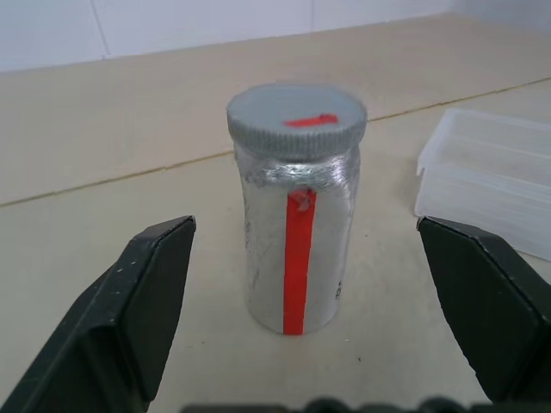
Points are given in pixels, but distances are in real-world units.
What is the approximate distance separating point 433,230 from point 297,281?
0.068 meters

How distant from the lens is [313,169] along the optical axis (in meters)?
0.116

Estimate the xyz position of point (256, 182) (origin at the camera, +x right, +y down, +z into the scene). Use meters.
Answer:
(-0.007, -0.009, 0.123)

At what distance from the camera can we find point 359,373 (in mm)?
155

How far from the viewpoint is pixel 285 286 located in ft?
0.491

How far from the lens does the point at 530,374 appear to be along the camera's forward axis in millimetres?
62

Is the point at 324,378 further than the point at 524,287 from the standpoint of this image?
Yes

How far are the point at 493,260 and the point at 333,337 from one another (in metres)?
0.113

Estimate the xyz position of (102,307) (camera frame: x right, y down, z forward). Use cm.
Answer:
(-3.1, 1.8, 6.0)

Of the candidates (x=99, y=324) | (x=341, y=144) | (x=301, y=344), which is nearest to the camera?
(x=99, y=324)

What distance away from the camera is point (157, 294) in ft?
0.237

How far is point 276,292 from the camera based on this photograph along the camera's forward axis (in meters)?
0.153

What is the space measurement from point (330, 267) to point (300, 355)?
0.048 metres

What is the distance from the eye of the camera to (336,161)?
11.8cm

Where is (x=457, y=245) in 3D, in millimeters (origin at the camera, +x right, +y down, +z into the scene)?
(44, 9, 82)

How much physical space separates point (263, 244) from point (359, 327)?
7.4 cm

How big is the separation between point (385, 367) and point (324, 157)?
0.107 m

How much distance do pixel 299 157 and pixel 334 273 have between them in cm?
6.5

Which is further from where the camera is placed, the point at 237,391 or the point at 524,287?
the point at 237,391

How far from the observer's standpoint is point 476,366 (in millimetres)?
75

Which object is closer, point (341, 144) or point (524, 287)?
point (524, 287)

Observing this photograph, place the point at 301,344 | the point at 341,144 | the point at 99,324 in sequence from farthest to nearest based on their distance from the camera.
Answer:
1. the point at 301,344
2. the point at 341,144
3. the point at 99,324

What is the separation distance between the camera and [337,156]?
0.385ft
